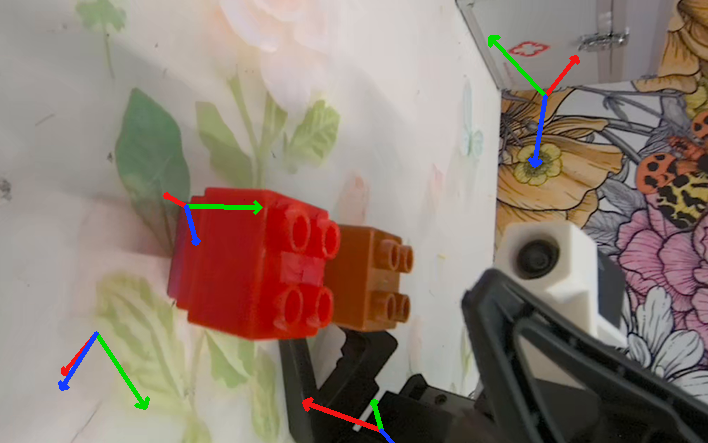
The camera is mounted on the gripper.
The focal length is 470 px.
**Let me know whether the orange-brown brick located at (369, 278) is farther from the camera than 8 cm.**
yep

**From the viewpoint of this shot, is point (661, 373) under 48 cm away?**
nope

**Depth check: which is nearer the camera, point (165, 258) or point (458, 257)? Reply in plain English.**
The nearer to the camera, of point (165, 258) and point (458, 257), is point (165, 258).

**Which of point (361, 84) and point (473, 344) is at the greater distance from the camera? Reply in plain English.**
Of point (361, 84) and point (473, 344), the more remote from the camera is point (361, 84).

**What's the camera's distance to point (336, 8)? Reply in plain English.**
The camera depth at point (336, 8) is 26.6 cm.

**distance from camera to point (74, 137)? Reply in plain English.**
Seen from the camera, point (74, 137) lies at a depth of 11.7 cm.

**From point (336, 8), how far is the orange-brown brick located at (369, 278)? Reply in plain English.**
The orange-brown brick located at (369, 278) lies at a distance from point (336, 8) of about 16.0 cm.

